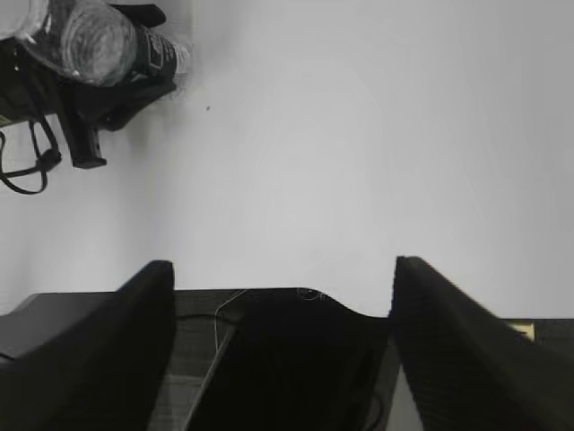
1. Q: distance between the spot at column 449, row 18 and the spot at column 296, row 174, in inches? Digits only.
6.7
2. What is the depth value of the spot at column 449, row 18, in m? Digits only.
0.339
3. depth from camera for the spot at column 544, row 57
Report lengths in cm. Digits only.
31.6
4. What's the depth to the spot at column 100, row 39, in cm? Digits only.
31.7
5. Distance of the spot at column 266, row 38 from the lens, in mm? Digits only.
392
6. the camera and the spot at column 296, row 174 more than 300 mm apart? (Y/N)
Y
